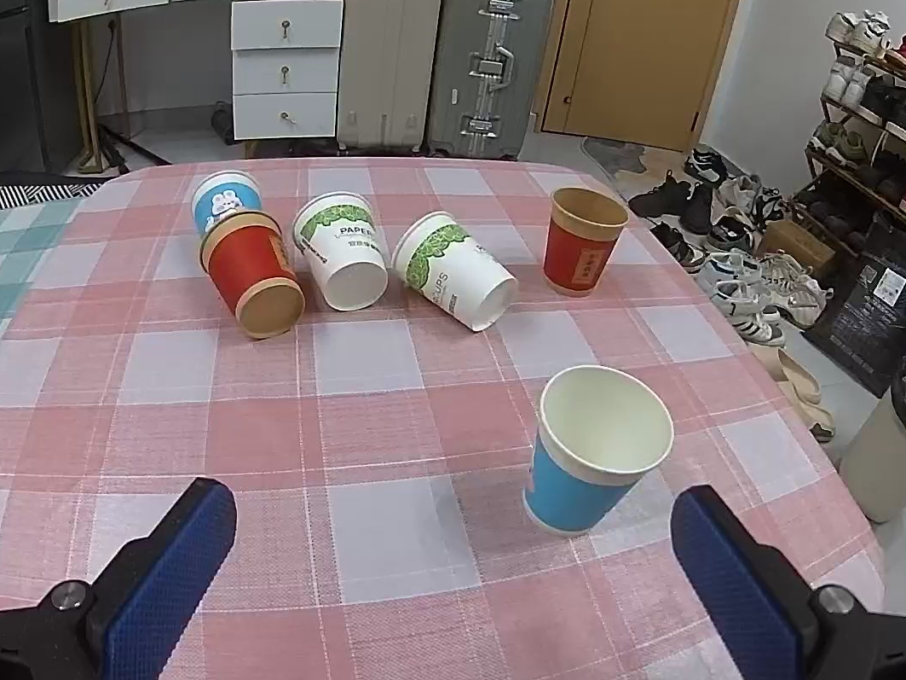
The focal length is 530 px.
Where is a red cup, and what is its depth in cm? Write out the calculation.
Pixel: (573, 258)
Edge pixels: (549, 227), (608, 255)
Size in the image = sqrt((608 - 549)**2 + (255 - 227)**2) = 65 px
Physical size ~ 6.0 cm
Depth = focal length * physical size / size in the image = 530 * 6.0 / 65 = 48.9 cm
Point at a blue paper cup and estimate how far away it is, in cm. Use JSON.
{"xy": [605, 427], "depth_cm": 29.0}
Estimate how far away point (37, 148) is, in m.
1.335
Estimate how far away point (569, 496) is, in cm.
26.3
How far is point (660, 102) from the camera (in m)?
2.323
